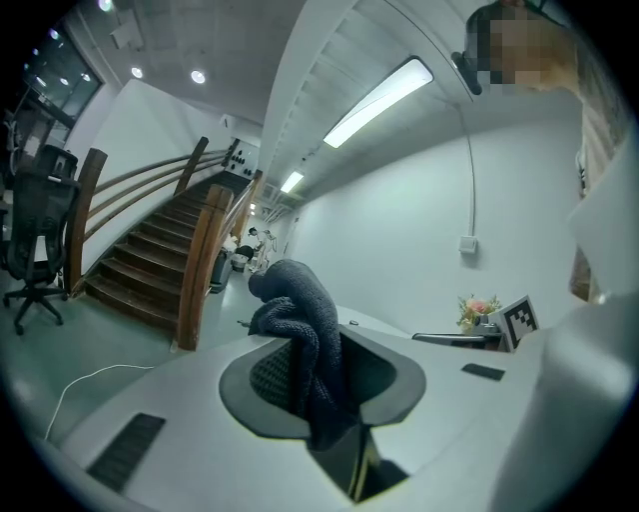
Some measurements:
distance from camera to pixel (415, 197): 1.03 m
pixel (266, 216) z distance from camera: 5.43 m
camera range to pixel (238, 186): 3.66 m
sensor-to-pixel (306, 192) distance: 3.67 m
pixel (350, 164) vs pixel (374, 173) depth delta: 0.57 m
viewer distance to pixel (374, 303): 1.12 m
